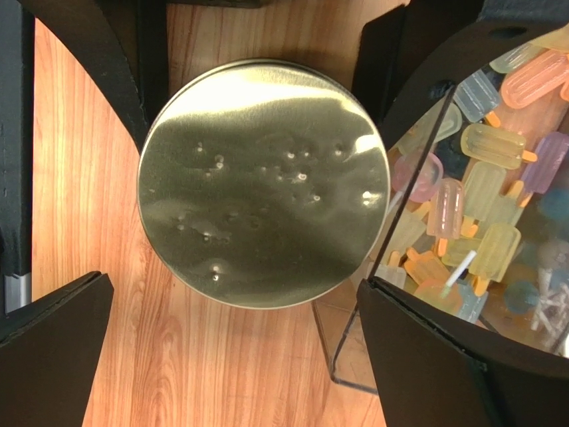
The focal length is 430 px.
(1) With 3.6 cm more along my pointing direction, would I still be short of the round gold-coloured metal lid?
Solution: No.
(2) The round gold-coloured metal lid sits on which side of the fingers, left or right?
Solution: Right.
